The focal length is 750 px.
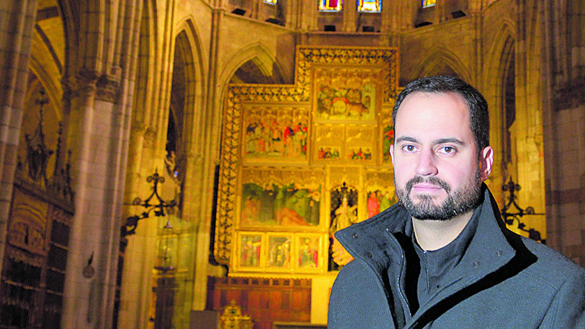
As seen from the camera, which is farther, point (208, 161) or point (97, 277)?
point (208, 161)

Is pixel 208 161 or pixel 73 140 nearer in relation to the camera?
pixel 73 140

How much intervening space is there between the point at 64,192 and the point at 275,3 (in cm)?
1419

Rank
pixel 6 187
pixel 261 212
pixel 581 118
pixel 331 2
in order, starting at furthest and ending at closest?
pixel 331 2 > pixel 261 212 > pixel 581 118 > pixel 6 187

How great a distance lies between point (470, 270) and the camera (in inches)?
62.0

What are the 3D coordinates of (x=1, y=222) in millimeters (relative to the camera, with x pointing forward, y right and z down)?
(10461, -3971, 793)

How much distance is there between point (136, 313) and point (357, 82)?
30.8 ft

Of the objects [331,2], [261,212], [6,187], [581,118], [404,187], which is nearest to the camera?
[404,187]

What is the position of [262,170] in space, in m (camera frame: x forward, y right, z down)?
(22.66, -0.90, 0.18)

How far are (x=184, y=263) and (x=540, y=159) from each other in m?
10.7

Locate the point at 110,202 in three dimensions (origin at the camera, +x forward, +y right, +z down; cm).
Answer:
(1579, -377, 79)

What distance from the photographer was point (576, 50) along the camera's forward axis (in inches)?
583

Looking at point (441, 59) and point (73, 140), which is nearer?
point (73, 140)

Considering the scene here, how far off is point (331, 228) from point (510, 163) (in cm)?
576

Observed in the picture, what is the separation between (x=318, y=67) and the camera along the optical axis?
2302 cm

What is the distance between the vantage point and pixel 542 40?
15722 mm

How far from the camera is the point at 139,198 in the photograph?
59.0 feet

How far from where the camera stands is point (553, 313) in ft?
4.87

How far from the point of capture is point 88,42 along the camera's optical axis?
16127mm

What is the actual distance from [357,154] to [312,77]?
2.79 m

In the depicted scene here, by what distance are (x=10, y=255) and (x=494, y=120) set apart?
14.9 metres

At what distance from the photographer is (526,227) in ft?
62.7

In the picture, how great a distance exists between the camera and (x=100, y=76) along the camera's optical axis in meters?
15.8
